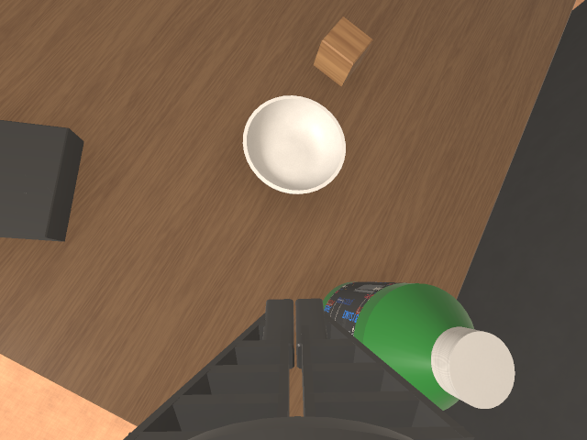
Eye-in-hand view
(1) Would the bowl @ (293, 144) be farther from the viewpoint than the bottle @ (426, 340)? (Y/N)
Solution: Y
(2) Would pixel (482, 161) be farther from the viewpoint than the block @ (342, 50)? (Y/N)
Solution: Y
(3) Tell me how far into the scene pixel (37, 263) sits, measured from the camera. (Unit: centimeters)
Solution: ~24.2 centimeters
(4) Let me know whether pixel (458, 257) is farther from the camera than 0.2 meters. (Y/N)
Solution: Y
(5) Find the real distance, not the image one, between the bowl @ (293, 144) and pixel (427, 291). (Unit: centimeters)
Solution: ~17.3 centimeters
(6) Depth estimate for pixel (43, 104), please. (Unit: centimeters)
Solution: ~26.4 centimeters
